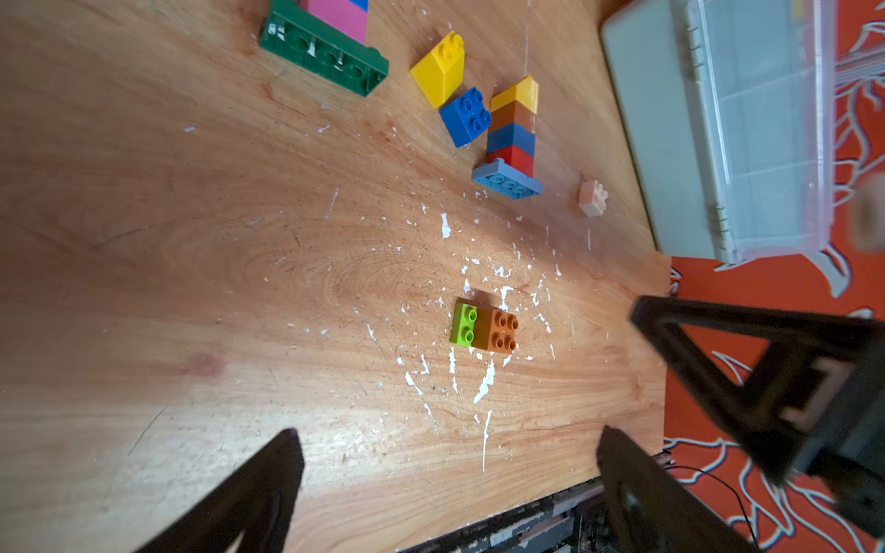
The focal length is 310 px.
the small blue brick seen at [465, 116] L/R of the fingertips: right
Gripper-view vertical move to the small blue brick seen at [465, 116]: up
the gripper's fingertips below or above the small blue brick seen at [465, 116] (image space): below
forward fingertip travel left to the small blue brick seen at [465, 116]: 208 mm
